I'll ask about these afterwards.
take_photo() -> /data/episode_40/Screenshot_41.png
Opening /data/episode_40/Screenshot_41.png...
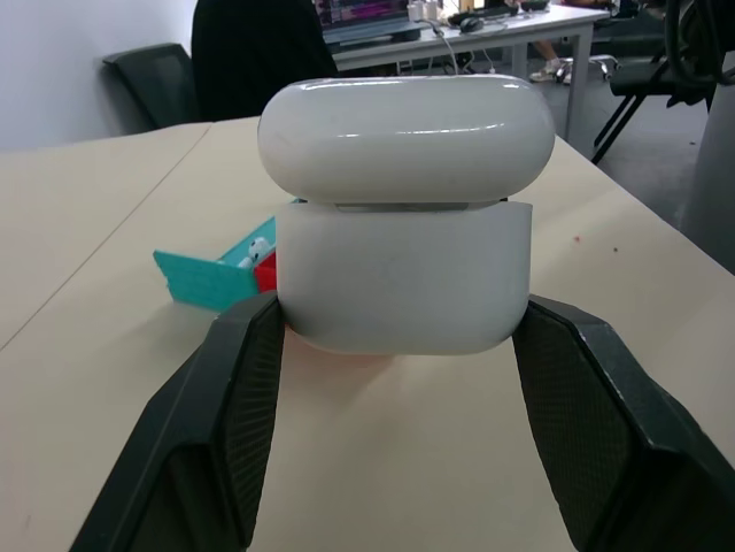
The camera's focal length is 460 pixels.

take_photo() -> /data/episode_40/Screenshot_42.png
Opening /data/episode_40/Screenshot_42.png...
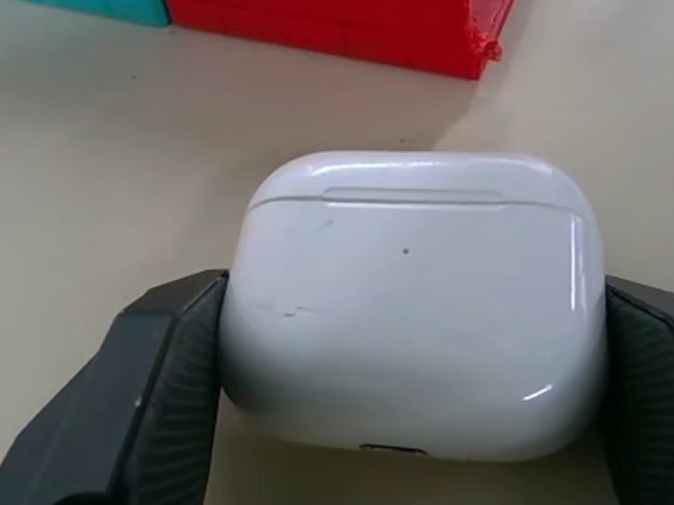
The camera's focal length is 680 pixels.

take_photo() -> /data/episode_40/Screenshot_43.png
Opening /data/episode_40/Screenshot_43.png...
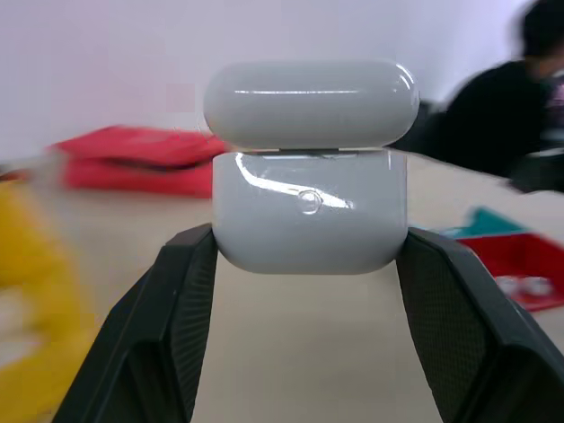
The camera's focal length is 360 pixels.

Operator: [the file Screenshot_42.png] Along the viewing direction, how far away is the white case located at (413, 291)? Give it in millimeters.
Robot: 84
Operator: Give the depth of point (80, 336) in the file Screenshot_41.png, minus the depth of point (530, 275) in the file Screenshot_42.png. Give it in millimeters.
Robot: 187
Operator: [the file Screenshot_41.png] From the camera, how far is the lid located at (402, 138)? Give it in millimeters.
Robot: 75
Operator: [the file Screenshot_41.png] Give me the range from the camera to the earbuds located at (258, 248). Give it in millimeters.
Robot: 236
